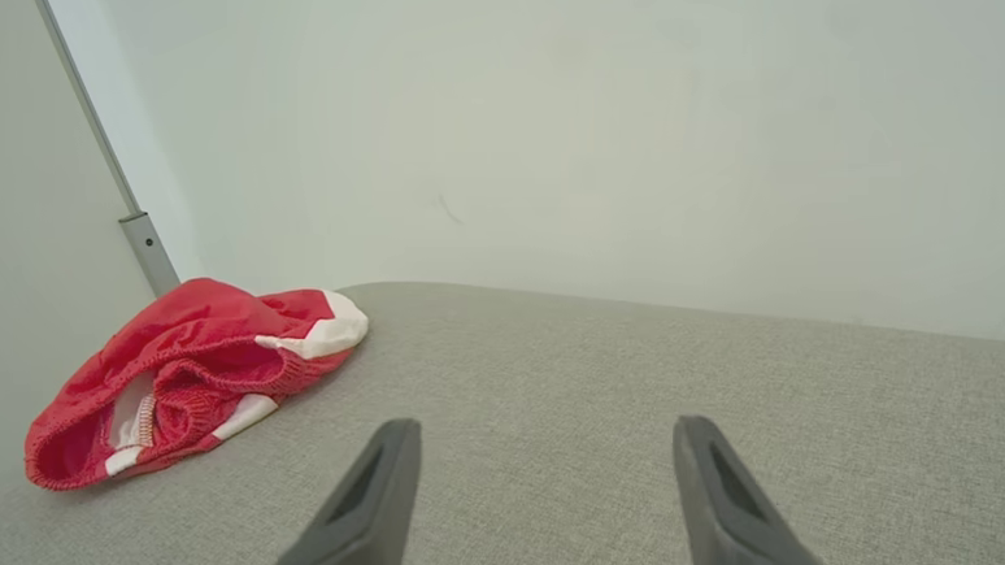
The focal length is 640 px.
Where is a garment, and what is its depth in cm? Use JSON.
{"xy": [186, 377], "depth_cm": 36.8}
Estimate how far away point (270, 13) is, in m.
0.74
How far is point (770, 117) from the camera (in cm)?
50.6
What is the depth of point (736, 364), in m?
0.35
